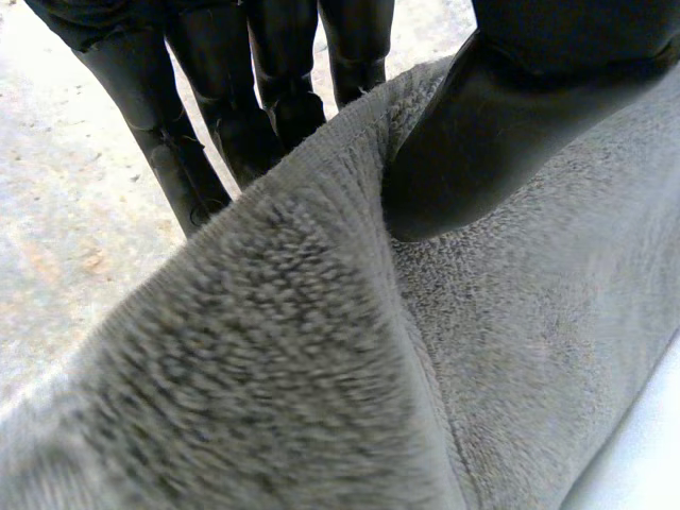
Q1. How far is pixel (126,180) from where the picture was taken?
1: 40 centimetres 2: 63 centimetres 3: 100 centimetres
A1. 2: 63 centimetres

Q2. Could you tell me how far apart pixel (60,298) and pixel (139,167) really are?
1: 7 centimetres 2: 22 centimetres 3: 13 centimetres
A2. 2: 22 centimetres

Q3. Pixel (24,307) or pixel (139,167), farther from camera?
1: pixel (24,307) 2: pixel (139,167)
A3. 2: pixel (139,167)

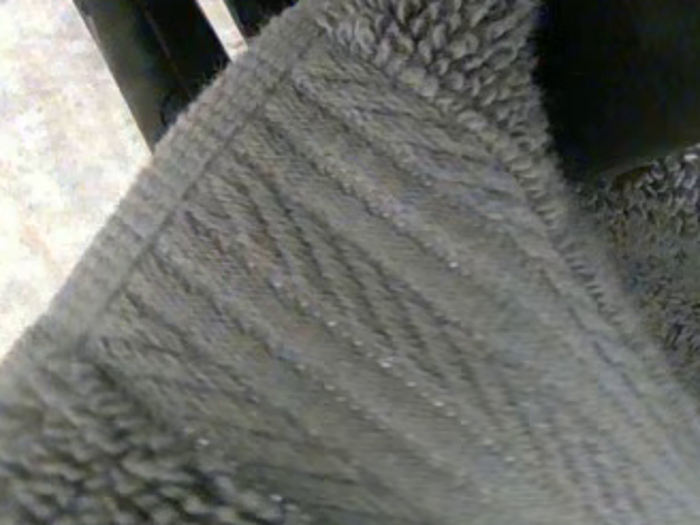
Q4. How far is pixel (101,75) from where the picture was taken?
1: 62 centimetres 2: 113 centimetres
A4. 1: 62 centimetres

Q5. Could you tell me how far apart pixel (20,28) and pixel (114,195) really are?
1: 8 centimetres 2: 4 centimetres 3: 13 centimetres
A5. 3: 13 centimetres

